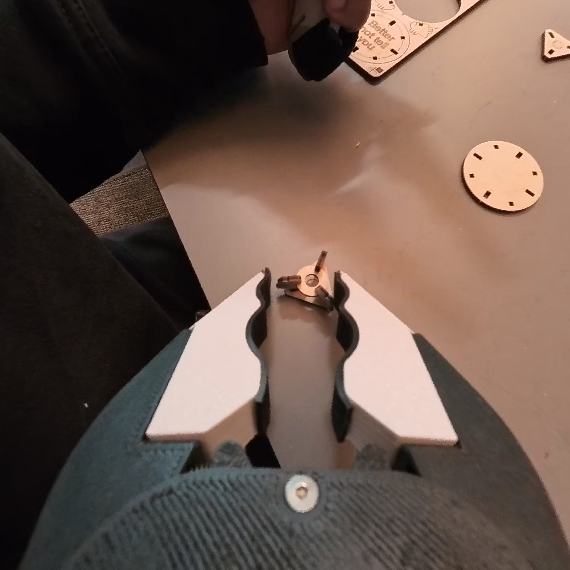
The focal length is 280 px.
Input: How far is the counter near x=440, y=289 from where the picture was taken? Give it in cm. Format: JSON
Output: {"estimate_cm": 16.2}
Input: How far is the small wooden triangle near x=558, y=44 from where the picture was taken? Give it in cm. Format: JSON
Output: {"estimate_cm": 21.0}
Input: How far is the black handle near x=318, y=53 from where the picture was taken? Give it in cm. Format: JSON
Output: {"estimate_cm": 17.5}
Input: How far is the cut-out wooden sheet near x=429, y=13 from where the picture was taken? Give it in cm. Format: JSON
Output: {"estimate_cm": 22.5}
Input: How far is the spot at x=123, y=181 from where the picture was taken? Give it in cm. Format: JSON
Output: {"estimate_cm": 104.0}
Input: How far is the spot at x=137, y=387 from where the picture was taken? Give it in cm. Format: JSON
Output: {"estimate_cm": 7.5}
